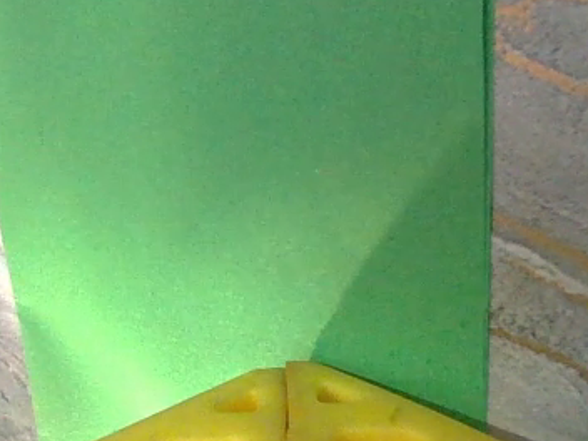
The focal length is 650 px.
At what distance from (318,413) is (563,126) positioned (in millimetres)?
42

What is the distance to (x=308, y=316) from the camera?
0.092m

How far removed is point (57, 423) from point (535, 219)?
11.6 cm

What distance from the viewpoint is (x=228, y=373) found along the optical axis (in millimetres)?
106

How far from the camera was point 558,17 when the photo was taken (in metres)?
0.062

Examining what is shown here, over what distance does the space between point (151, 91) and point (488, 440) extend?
0.214ft

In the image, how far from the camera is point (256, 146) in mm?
88

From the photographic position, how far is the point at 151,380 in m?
0.119

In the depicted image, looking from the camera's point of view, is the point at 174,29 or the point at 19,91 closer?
the point at 174,29

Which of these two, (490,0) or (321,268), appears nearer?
(490,0)

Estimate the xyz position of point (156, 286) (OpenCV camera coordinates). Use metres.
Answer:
(-0.023, 0.011, 0.110)

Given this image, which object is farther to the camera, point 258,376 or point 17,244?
point 17,244

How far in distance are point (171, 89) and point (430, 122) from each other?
0.134 ft

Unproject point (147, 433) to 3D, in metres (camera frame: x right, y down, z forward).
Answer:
(-0.016, 0.023, 0.075)

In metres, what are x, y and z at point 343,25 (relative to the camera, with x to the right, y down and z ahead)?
(0.006, -0.023, 0.075)

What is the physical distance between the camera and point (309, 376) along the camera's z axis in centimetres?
8.9

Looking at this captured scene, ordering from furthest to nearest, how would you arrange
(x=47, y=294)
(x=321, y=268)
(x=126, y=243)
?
(x=47, y=294) → (x=126, y=243) → (x=321, y=268)

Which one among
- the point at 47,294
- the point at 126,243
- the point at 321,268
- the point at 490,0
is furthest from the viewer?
the point at 47,294

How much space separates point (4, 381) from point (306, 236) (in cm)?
10.4

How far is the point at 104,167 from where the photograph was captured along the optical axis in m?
0.109

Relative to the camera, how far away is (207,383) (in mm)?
109

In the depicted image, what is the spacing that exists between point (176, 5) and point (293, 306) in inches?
1.79

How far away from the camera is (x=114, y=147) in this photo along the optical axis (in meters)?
0.106
